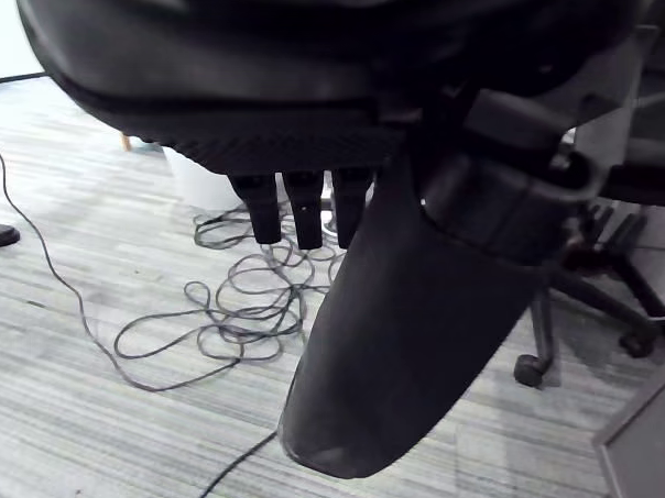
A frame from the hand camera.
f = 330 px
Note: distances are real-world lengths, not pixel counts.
point column 587, row 320–point column 263, row 300 distance: 96.4 centimetres
viewer distance to point column 587, row 320: 95.9 centimetres
point column 263, row 300 compared to point column 285, row 461, nearer: point column 285, row 461
distance from camera to point column 22, row 387: 65.9 centimetres
point column 3, row 415 / point column 567, row 361 distance: 123.7 centimetres
camera distance point column 567, row 361 minus point column 265, row 153: 75.6 centimetres
distance from point column 265, row 153 to point column 22, row 387: 88.7 centimetres
point column 3, row 415 camera depth: 60.8 centimetres
